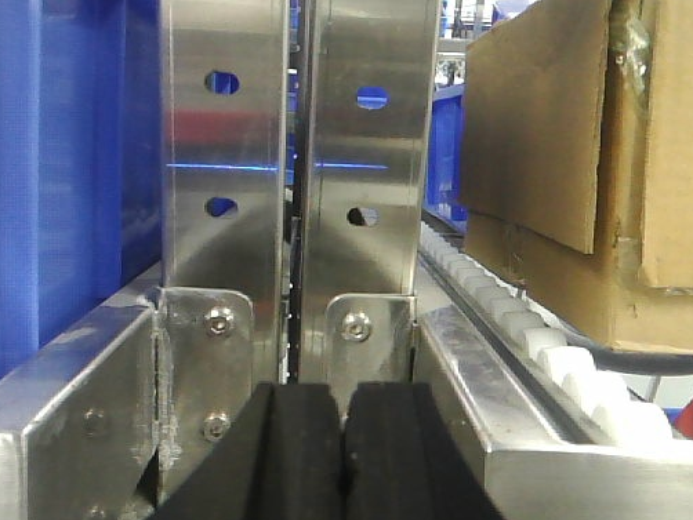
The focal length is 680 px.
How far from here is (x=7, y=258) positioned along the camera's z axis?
0.224 meters

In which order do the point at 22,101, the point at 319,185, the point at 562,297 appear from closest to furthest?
the point at 22,101
the point at 319,185
the point at 562,297

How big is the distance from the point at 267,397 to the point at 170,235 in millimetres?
171

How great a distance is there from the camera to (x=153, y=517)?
7.3cm

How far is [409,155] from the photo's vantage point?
0.874 ft

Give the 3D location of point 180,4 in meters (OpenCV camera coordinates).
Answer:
(-0.058, -0.089, 0.234)

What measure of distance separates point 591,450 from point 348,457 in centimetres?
9.3

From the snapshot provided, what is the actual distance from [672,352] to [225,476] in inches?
12.18

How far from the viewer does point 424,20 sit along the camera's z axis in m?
0.249

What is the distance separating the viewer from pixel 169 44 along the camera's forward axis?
9.35 inches

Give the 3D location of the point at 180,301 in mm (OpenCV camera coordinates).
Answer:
(-66, 16, 271)

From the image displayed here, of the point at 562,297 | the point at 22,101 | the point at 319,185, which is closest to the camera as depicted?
the point at 22,101

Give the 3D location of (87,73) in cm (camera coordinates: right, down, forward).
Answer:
(-10.5, -7.6, 27.4)

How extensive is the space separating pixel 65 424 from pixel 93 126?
0.510ft

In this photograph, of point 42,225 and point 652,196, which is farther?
point 652,196

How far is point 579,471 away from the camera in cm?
15.6

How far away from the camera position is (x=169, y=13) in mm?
234

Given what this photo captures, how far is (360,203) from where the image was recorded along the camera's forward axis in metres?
0.272

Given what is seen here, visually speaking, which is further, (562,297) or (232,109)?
(562,297)

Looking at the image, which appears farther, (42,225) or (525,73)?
(525,73)

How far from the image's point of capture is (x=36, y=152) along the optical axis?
0.715 feet

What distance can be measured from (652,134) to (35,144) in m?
0.270

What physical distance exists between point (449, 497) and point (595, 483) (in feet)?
0.306
